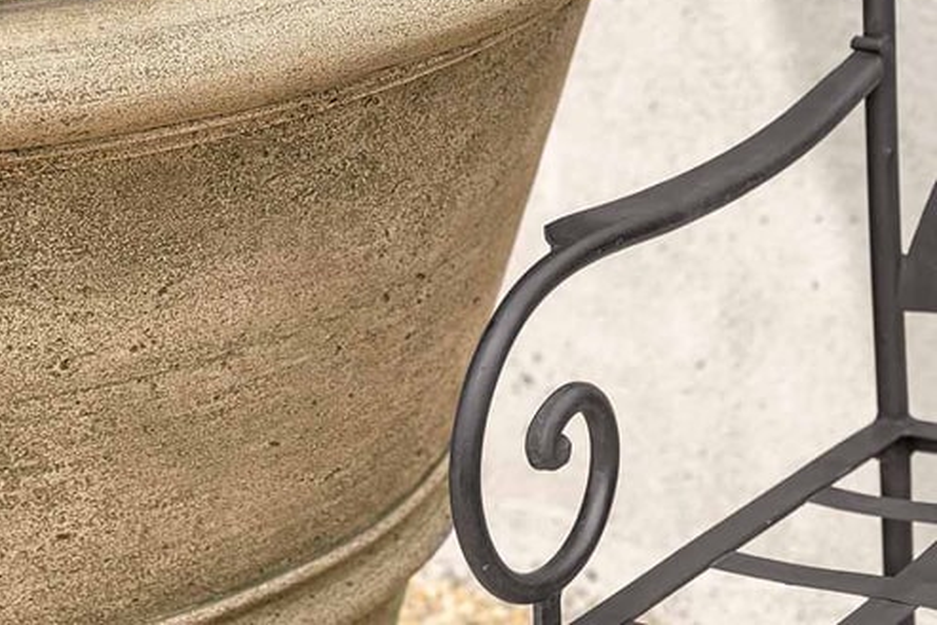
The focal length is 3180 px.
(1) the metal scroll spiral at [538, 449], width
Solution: 0.11 m
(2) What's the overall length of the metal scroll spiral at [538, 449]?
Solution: 0.21 m
